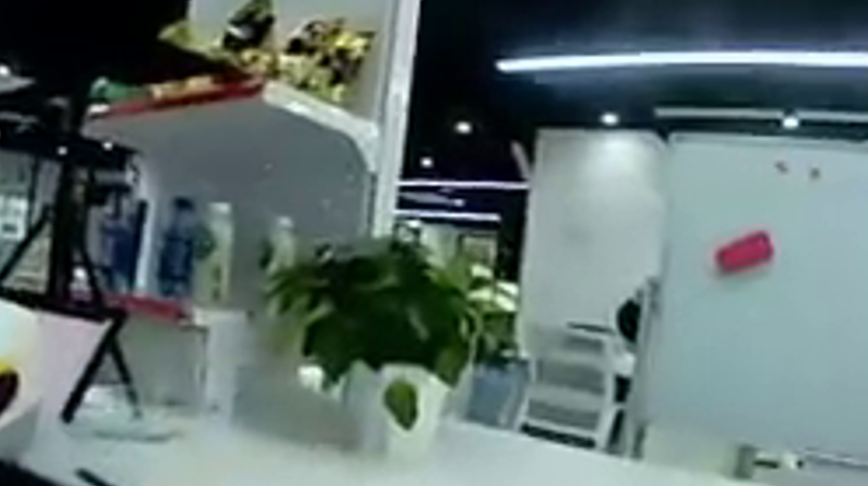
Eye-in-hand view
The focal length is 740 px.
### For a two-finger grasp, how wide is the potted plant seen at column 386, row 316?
25.3 cm.

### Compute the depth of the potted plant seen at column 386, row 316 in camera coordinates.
99.4 cm.

